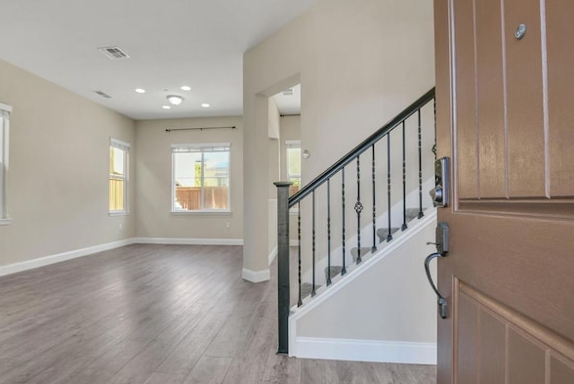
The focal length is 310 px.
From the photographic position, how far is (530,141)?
1.87 feet

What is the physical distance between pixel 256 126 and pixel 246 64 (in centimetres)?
88

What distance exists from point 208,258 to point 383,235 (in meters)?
3.89

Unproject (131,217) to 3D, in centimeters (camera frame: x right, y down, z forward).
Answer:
(-381, 62, 737)

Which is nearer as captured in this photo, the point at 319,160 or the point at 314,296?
the point at 314,296

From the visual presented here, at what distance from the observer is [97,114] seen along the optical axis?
20.3 feet

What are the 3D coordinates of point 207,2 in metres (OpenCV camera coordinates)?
(-0.81, -1.92, 3.09)

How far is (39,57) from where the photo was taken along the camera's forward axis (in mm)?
4155

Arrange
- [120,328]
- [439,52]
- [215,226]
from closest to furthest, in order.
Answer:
[439,52], [120,328], [215,226]

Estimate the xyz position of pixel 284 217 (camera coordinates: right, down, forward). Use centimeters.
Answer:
(-2, 18, 215)

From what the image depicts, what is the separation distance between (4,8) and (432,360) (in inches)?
196

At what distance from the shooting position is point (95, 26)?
136 inches

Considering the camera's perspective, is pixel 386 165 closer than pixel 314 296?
No

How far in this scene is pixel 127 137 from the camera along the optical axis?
7196mm

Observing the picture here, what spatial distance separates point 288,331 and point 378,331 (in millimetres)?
604

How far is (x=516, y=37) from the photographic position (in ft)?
1.95

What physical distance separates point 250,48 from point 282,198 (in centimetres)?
274

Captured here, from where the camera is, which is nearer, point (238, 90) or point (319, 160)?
point (319, 160)

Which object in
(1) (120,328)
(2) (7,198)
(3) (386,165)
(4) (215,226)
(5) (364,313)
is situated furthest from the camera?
(4) (215,226)

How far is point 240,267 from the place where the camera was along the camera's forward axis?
4.96m

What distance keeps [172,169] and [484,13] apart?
7.46 metres

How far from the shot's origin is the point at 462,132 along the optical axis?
2.64 feet

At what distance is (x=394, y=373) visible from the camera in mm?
1933
